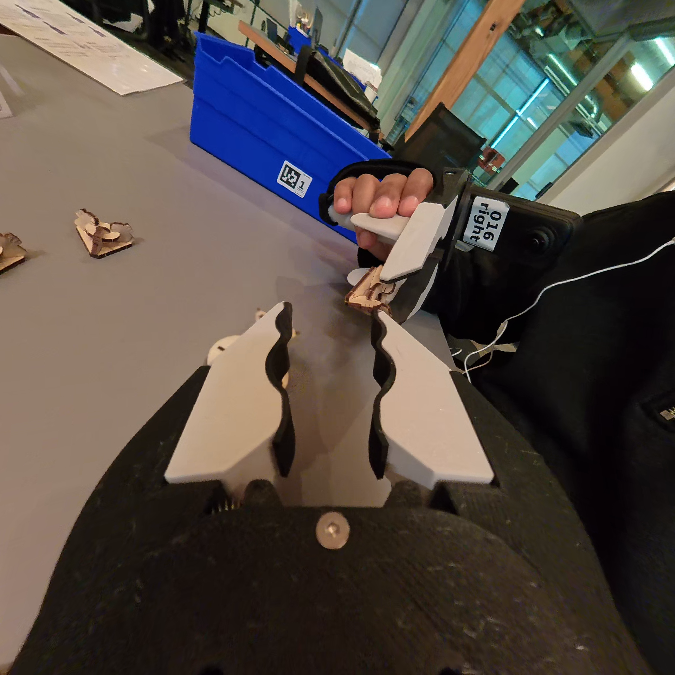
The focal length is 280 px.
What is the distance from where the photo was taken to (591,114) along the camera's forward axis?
11.051 ft

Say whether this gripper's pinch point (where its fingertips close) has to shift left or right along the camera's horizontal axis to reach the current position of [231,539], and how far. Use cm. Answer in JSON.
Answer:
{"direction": "left", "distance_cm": 1.8}

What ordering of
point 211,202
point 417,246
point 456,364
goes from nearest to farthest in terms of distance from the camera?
point 417,246, point 211,202, point 456,364

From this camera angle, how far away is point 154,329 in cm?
17.1

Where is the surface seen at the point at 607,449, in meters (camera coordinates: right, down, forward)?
(0.216, 0.089, 0.227)

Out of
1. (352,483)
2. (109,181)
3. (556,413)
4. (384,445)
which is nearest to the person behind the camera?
(384,445)

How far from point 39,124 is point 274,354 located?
1.029ft

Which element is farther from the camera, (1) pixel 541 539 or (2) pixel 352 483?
(2) pixel 352 483

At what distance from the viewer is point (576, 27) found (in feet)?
11.142

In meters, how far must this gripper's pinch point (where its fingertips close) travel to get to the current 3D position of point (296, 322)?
0.099

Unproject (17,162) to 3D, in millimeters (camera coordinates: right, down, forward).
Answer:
(-221, -121, 196)

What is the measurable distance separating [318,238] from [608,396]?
34.2 centimetres

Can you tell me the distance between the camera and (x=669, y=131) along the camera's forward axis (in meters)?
2.084

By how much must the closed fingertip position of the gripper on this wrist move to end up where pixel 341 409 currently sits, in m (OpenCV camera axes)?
(0.003, 0.067, 0.057)

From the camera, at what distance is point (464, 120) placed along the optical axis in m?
4.840

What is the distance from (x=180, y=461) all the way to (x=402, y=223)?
0.557 feet

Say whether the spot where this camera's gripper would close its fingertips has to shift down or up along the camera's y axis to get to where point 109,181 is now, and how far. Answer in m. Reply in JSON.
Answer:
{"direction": "up", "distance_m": 0.113}

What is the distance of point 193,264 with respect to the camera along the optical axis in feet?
0.732

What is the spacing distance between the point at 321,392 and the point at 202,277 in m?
0.127

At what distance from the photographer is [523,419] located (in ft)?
0.934

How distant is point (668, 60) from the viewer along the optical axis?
2.545 m

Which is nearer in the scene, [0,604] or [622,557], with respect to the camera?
[0,604]

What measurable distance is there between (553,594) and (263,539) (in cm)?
4.8

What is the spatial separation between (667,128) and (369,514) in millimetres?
3517

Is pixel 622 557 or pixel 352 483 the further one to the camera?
pixel 622 557

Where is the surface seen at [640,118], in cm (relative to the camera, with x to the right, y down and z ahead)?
(223.2, -161.1, 208.5)

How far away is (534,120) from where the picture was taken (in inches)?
169.67
